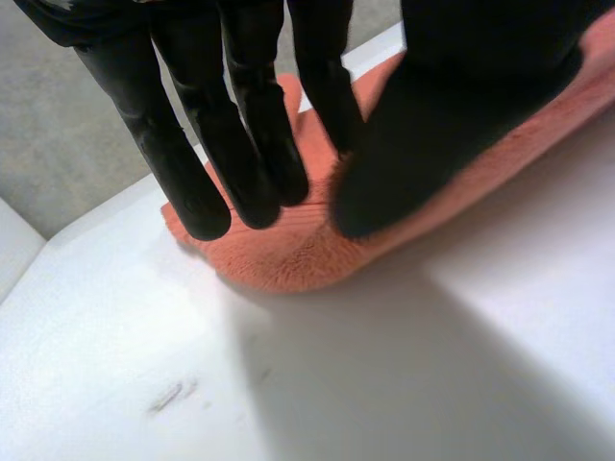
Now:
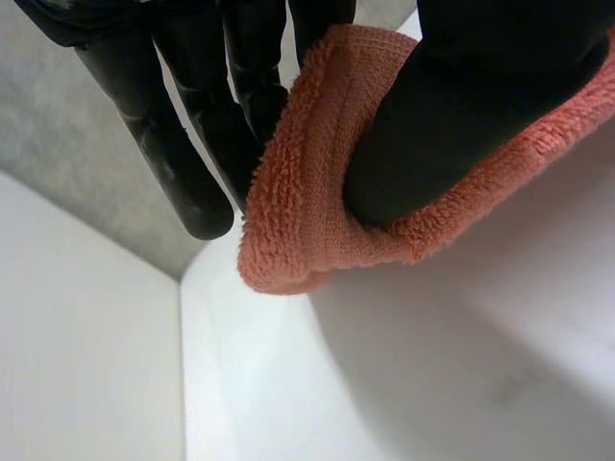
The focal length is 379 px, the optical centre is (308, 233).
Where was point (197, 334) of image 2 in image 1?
[21, 295]
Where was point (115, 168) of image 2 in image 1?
[2, 103]
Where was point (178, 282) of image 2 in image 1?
[45, 240]
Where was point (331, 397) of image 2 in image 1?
[60, 377]
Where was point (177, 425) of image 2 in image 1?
out of view
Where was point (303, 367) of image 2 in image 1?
[64, 343]
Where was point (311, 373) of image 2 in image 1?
[64, 350]
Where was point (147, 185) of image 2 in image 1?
[36, 132]
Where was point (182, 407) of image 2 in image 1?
out of view
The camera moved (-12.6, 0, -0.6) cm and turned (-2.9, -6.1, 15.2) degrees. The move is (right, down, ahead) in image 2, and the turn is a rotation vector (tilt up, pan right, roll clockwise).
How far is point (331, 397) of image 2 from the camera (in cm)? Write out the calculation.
Same point in image 1: (60, 377)
Lens distortion: small
With the camera's turn undone = (60, 377) rotated by (2.9, 6.1, -15.2) degrees = (157, 399)
Disparity in x = 157 - 331 = -174 px
Pixels from centre = 157 - 308 = -151 px
Depth = (focal length × move right - pixels from centre × move ahead) / disparity = (379 × (-12.6) - (-151) × (-0.6)) / (-174) = (-4775.4 - 90.6) / (-174) = -4866 / (-174) = 28.0 cm
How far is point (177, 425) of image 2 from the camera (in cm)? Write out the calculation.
Same point in image 1: out of view, so can't triangulate
Estimated depth ≈ 39.5 cm
